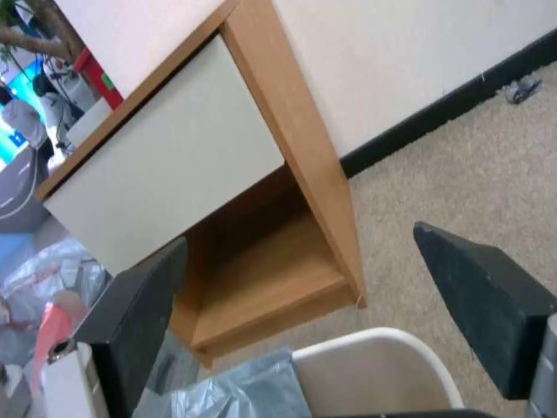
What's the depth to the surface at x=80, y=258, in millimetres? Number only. 870
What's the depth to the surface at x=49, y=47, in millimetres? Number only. 1038
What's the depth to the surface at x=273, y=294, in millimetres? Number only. 608
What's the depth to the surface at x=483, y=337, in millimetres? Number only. 86
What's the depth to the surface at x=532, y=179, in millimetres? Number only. 522
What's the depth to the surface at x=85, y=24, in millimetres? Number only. 648
